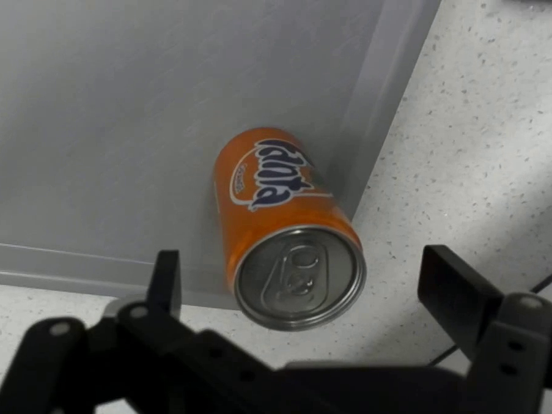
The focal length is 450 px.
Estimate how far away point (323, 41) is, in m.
0.232
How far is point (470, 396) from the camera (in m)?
0.075
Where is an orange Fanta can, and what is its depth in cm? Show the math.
Location: (264, 207)
Endpoints: (225, 264), (334, 197)
Size in the image = √((334 − 225)² + (264 − 197)²) = 128 px
Physical size ≈ 5.4 cm
Distance = focal length × physical size / size in the image = 450 × 5.4 / 128 = 19.0 cm
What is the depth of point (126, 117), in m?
0.247
